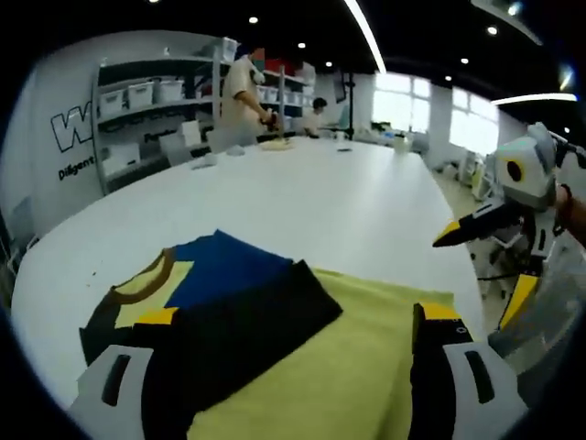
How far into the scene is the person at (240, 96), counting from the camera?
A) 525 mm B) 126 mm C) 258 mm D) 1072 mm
D
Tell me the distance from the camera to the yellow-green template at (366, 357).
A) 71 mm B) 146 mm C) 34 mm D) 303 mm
B
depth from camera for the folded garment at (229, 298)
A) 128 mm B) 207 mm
B
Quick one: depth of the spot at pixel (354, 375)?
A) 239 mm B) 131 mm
B
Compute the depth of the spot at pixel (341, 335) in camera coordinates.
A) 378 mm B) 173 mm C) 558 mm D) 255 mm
B
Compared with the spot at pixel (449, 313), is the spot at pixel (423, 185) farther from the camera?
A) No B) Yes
B
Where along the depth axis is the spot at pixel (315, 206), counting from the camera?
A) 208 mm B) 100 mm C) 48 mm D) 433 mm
D
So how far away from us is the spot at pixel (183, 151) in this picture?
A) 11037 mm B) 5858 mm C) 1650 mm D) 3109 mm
C
